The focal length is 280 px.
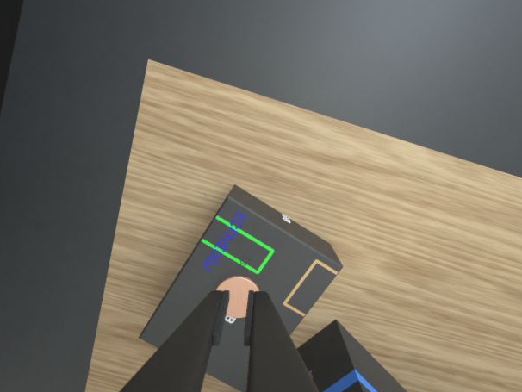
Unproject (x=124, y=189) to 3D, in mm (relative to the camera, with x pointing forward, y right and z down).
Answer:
(158, -76, -4)

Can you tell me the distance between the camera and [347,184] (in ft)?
0.511

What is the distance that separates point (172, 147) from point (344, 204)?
10.0 cm

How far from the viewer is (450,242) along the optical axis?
0.533 feet

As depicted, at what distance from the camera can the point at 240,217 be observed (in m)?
0.130

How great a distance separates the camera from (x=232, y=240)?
13.2cm

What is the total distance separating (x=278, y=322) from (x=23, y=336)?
0.189m

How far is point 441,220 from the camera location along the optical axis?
0.160 metres

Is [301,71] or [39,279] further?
[39,279]

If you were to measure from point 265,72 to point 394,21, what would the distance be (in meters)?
0.067

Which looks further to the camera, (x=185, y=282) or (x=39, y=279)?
(x=39, y=279)

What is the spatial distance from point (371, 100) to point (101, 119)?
0.467 feet

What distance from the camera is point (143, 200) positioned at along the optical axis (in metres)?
0.160

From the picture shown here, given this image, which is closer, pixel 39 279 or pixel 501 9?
pixel 501 9

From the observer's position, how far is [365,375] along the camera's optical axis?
0.143m

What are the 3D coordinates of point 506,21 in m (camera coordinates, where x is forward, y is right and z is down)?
(0.137, 0.120, -0.085)

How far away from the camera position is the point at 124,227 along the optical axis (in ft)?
0.537
